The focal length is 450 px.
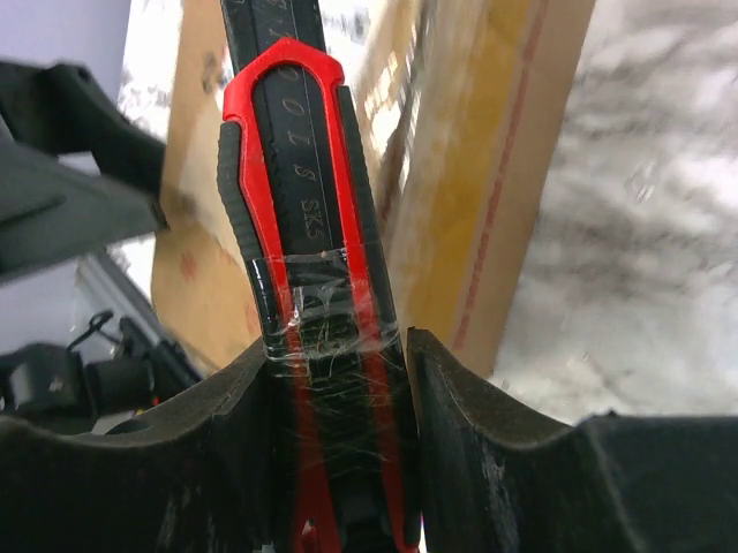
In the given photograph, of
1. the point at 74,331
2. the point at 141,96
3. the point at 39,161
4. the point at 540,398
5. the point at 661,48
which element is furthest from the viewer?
the point at 74,331

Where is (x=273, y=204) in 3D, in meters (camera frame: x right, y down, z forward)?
(-0.021, -0.016, 0.096)

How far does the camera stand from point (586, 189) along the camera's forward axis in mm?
211

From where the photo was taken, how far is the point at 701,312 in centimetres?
18.3

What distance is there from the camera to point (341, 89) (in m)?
0.097

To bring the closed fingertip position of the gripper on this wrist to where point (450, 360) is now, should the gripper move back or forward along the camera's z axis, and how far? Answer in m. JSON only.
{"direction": "back", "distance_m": 0.040}

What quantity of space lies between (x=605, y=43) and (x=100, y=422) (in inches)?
21.10

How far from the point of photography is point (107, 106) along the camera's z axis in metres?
0.255

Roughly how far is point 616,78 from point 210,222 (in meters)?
0.191

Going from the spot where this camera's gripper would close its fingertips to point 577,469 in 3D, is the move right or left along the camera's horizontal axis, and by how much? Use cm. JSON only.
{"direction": "right", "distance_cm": 2.1}

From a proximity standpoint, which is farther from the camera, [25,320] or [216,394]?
[25,320]

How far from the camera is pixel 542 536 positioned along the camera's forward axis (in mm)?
29

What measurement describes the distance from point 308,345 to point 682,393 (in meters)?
0.173

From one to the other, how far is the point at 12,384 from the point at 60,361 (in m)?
0.041

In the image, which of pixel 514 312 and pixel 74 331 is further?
pixel 74 331

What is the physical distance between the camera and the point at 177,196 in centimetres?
20.6

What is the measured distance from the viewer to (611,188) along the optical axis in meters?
0.204

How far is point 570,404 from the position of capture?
21.9cm

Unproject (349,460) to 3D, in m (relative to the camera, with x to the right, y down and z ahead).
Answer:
(-0.005, 0.040, 0.099)

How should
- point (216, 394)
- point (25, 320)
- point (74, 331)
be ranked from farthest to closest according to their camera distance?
point (74, 331) > point (25, 320) > point (216, 394)

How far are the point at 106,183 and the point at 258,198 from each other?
11.3 cm

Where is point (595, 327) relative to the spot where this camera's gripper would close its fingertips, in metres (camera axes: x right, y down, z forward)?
(0.110, 0.003, 0.061)

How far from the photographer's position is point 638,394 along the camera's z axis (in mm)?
199

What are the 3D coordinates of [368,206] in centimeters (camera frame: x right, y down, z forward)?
(-0.1, -1.6, 10.1)

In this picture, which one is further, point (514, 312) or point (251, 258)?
point (514, 312)

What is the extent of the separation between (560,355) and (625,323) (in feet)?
0.111

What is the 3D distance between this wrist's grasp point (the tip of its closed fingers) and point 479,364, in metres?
0.102
